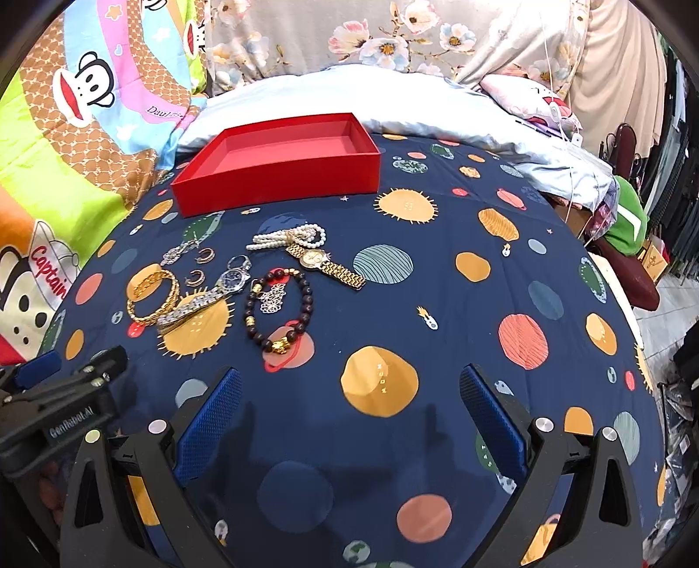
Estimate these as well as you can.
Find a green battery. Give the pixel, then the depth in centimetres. This image doesn't seem to have a green battery in it.
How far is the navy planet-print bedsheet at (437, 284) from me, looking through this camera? 20.7 centimeters
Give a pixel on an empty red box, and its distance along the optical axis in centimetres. (279, 164), 24.8 centimeters
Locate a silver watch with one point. (205, 297)
